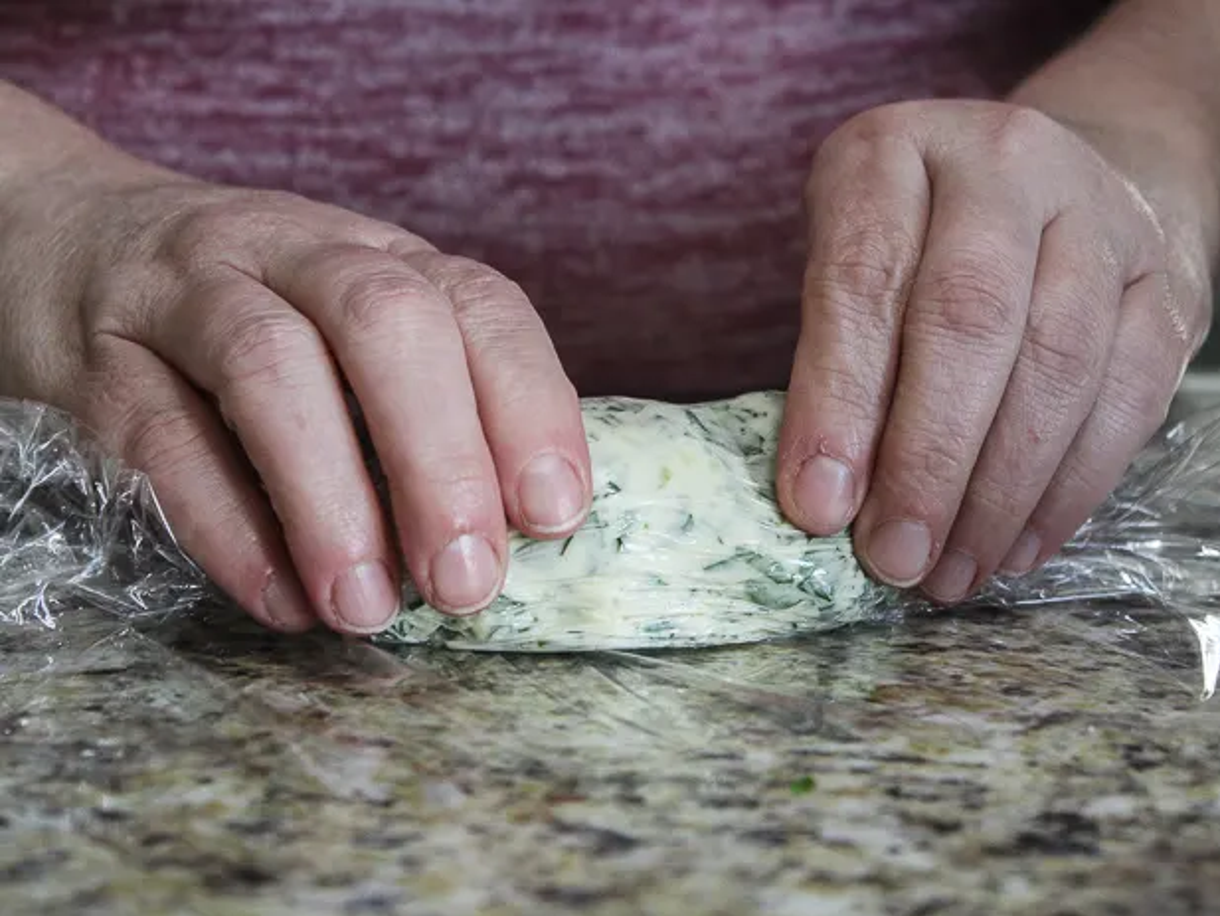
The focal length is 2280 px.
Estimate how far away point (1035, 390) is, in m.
0.408
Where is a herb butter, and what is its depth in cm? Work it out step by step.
Pixel: (667, 547)
Endpoints: (382, 638), (845, 535)
Size in pixels = √((845 − 382)² + (638 − 535)²) = 474 px
Real size ≈ 8.3 cm
Distance = focal length × real size ÷ size in pixels = 2280 × 8.3 ÷ 474 = 39.9 cm
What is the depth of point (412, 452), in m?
0.372
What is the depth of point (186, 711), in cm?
36.5
